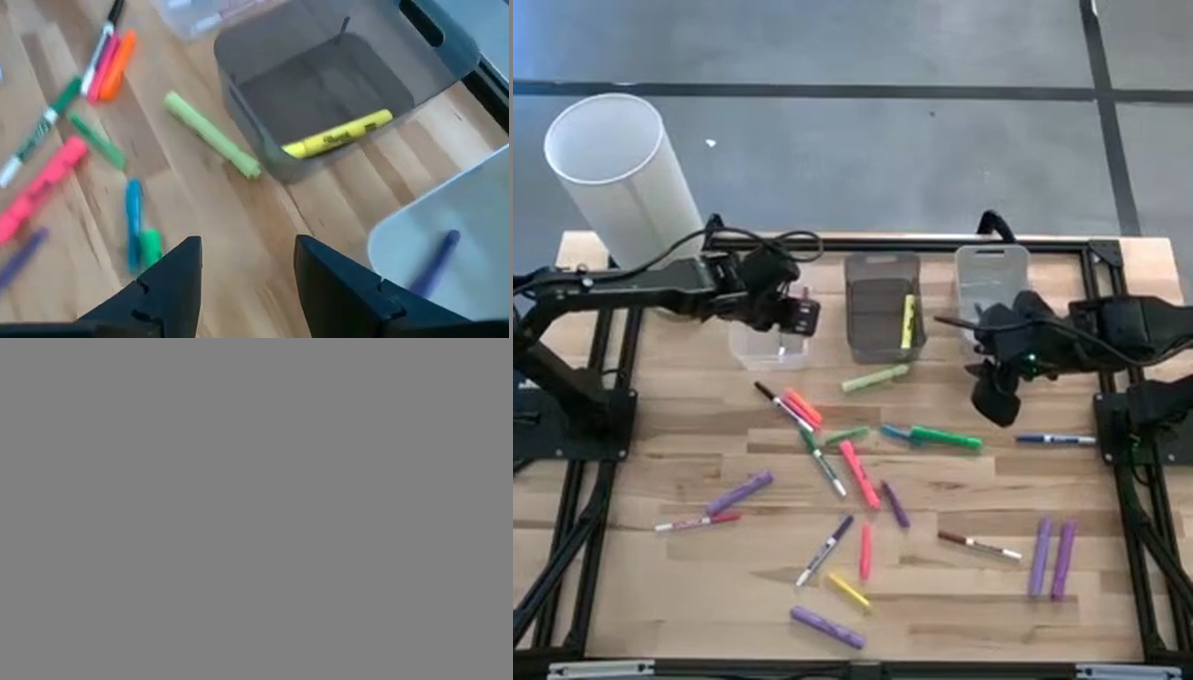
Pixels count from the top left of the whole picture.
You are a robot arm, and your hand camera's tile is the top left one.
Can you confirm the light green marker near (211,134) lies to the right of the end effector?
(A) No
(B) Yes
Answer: A
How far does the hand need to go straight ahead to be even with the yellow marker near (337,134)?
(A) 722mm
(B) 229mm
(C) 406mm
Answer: B
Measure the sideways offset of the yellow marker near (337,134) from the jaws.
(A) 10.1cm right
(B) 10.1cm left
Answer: A
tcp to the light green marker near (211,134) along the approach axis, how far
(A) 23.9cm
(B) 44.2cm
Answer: A
